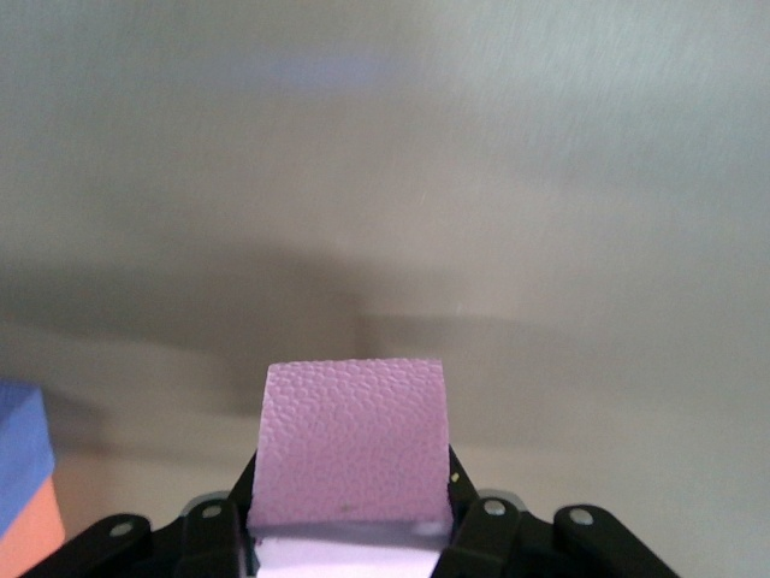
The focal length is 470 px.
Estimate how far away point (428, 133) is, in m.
0.175
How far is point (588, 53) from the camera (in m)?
0.162
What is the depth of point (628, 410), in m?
0.242
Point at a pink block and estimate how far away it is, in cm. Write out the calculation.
Pixel: (354, 448)
Endpoints: (258, 444), (447, 440)
Apparent size = √((447 - 258)² + (444 - 440)²) = 189 px
Real size ≈ 5.5 cm
Depth = focal length × real size / apparent size = 470 × 5.5 / 189 = 13.7 cm
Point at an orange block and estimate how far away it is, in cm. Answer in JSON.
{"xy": [33, 536], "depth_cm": 25.7}
